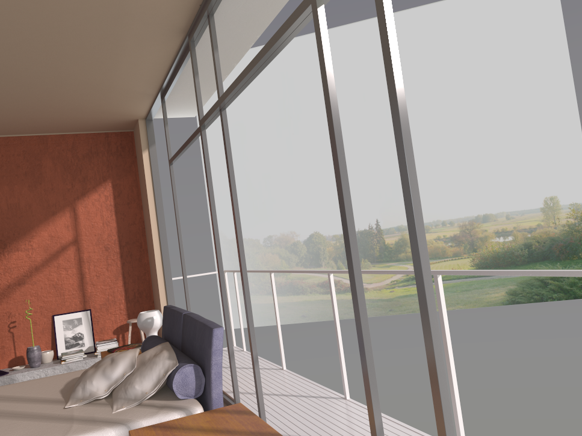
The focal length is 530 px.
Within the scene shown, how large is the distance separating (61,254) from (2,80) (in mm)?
2657

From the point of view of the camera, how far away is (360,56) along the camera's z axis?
75.5 feet

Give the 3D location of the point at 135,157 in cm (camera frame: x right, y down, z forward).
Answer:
(-214, -84, 733)

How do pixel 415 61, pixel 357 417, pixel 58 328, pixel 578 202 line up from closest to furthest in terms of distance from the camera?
1. pixel 357 417
2. pixel 58 328
3. pixel 578 202
4. pixel 415 61

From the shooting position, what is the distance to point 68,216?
6.94 m

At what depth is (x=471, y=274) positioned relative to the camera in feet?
8.87

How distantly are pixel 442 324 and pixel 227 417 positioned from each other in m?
1.27

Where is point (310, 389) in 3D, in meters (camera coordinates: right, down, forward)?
(0.17, 1.46, 4.57)

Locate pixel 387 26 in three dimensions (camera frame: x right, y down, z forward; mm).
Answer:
(344, -684, 1905)

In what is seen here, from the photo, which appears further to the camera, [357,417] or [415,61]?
[415,61]

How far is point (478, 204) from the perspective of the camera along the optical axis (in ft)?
71.0

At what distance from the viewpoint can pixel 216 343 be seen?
291cm

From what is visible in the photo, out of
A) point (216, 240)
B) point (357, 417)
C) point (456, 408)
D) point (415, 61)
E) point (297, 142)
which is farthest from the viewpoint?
point (297, 142)

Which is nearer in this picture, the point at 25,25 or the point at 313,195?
the point at 25,25

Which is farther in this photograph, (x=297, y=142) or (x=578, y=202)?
(x=297, y=142)

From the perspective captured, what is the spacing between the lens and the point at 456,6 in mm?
21869

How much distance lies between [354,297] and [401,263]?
2078 cm

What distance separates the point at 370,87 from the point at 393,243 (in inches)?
266

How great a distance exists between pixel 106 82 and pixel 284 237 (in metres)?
18.9

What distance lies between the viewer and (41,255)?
677 cm

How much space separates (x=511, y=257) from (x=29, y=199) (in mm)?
18950

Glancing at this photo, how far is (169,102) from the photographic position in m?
6.28

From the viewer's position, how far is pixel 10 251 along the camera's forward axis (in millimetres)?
6643
